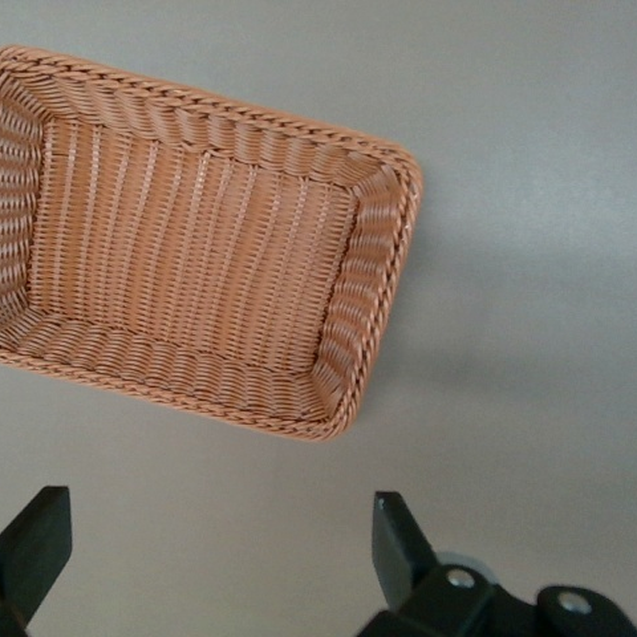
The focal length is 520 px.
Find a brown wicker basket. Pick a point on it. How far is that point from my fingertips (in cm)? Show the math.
Where the fingertips would meet: pixel (222, 518), depth ≈ 16.4 cm
Brown wicker basket: pixel (178, 246), depth ≈ 45.4 cm
Forward = object depth - fingertip depth = 45.4 - 16.4 = 29.0 cm
Right of the fingertips ≈ -5.7 cm
Down from the fingertips ≈ -13.1 cm
Straight-line distance = √(forward² + right² + down²) = √(29.0² + (-5.7)² + (-13.1)²) = 32.3 cm
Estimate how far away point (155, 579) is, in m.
0.55
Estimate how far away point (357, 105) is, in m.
0.42
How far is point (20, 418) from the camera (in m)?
0.51
